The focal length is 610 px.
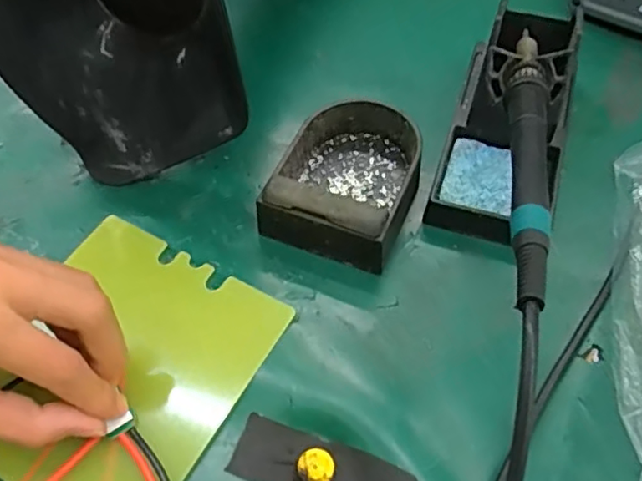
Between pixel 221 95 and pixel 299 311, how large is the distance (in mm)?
138

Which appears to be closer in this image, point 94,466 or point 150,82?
point 94,466

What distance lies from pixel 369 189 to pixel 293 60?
21.2cm

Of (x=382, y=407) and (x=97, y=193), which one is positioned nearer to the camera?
(x=382, y=407)

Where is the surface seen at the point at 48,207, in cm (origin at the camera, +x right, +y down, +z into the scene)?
(-16.9, -2.1, 37.9)

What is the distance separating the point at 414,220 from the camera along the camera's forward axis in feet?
1.183

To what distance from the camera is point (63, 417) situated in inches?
10.50

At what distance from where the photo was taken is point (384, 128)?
393 millimetres

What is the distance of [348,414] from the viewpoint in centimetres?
29.8

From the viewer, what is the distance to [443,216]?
0.356 metres

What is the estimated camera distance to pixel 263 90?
19.67 inches

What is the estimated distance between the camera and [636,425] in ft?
0.896

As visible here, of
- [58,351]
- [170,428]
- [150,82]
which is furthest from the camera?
[150,82]

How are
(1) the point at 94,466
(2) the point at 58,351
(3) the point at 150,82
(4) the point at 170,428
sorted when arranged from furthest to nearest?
(3) the point at 150,82, (4) the point at 170,428, (1) the point at 94,466, (2) the point at 58,351

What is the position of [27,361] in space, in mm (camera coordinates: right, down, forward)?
(-119, 49, 246)

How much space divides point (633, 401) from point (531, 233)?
0.121m

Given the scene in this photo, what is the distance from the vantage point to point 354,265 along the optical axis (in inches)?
13.50

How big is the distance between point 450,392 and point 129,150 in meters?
0.241

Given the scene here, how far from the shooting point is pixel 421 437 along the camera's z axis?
0.949 ft

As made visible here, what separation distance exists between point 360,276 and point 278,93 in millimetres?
234

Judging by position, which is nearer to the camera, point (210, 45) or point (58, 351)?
point (58, 351)

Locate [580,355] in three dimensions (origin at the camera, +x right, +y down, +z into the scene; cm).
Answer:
(13.1, 5.8, 30.7)

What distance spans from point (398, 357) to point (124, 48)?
0.238 m
